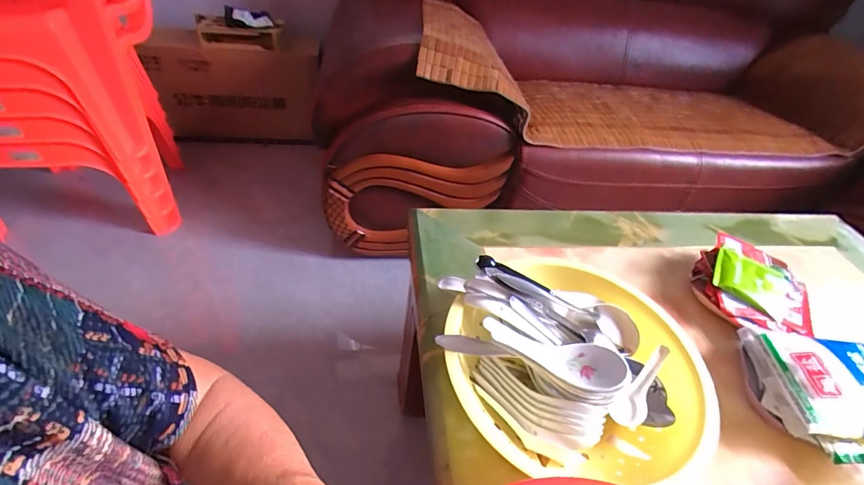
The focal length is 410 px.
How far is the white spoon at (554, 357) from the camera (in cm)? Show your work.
Edges: (492, 338), (630, 373)
Physical span across the line of sight: about 13.4 cm
Span in pixels = sqrt((630 - 492)^2 + (373 - 338)^2) = 142 px
Distance = focal length * physical span / span in pixels = 410 * 13.4 / 142 = 38.7 cm
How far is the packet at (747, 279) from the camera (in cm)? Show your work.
Edges: (713, 269), (789, 303)
Physical span across the line of sight: about 10.7 cm
Span in pixels = sqrt((789 - 713)^2 + (303 - 269)^2) = 83 px
Distance = focal length * physical span / span in pixels = 410 * 10.7 / 83 = 52.9 cm
